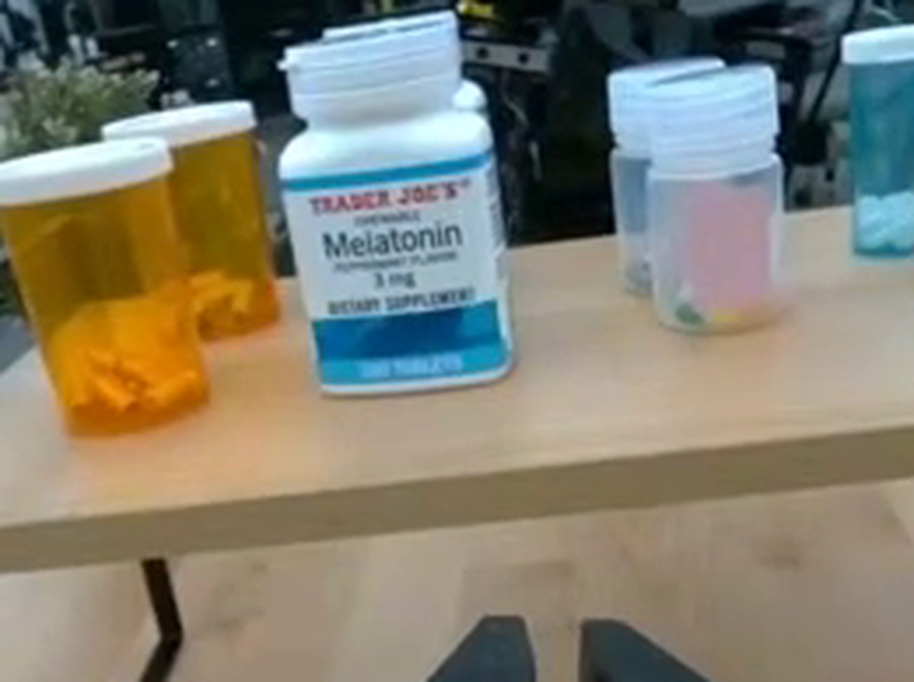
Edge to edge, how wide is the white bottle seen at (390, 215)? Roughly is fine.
5 centimetres.
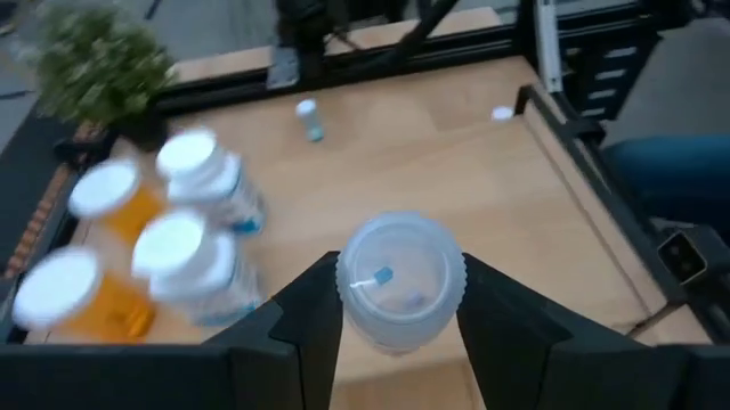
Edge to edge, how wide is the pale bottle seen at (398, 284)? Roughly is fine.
3 centimetres.
